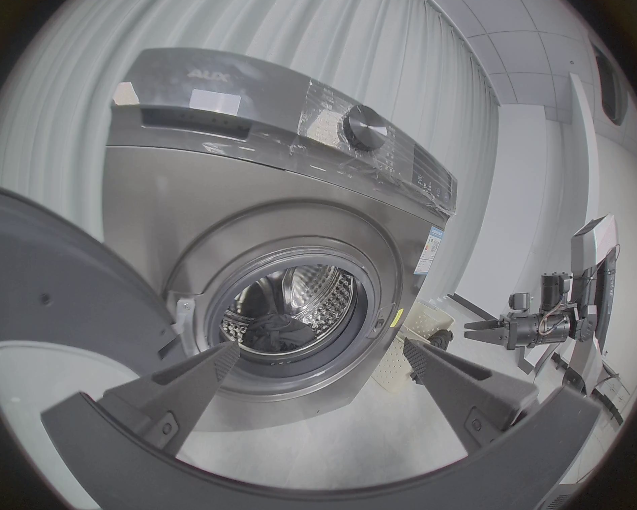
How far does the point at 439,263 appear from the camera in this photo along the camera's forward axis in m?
1.494

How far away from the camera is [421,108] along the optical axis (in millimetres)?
783

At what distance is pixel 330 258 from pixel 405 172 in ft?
0.580

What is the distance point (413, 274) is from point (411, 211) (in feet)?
0.492

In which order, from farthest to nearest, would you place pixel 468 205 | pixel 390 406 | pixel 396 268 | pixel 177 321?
pixel 468 205
pixel 390 406
pixel 396 268
pixel 177 321

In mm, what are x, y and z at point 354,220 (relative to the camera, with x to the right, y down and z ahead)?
(53, -51, 251)

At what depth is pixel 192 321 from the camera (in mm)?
212

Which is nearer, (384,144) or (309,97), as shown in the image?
(309,97)

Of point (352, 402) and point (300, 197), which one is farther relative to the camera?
point (352, 402)

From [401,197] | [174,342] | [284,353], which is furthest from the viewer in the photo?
[284,353]

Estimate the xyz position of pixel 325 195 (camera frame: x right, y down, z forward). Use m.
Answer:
(0.008, -0.074, 0.211)

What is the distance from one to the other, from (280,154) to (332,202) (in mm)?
87

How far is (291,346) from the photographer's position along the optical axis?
472mm

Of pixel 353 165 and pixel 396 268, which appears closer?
pixel 353 165

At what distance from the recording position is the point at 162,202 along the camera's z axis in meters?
0.143

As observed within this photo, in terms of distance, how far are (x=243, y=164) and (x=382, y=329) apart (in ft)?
1.434

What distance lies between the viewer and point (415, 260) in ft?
1.118

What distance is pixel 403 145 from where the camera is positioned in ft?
0.749

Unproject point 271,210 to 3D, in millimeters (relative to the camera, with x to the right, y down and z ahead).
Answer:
(-56, -53, 201)

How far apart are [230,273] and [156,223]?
10.8cm

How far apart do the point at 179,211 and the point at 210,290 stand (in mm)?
108

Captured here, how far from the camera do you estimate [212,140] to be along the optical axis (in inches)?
5.49

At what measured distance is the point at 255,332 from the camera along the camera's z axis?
0.503 metres
